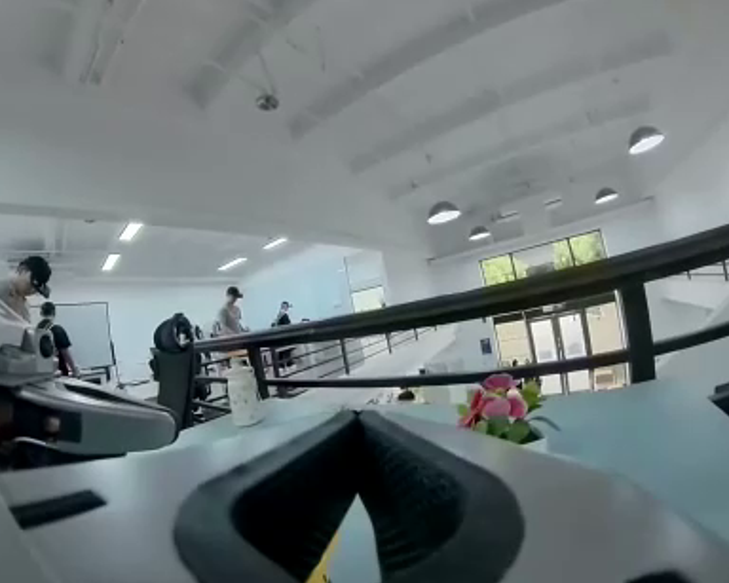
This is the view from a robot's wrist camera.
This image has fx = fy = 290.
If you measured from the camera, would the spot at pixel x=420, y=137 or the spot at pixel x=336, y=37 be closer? The spot at pixel x=336, y=37.
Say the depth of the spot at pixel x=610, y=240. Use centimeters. 435 centimeters.
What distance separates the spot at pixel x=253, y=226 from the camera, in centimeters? 309 centimeters.
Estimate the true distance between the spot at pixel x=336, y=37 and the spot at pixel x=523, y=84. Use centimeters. 262 centimeters.
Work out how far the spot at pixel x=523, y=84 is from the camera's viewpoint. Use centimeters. 304 centimeters.
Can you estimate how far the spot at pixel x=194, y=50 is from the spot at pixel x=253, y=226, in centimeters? 192 centimeters.
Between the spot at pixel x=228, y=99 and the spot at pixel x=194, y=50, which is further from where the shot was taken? The spot at pixel x=228, y=99.
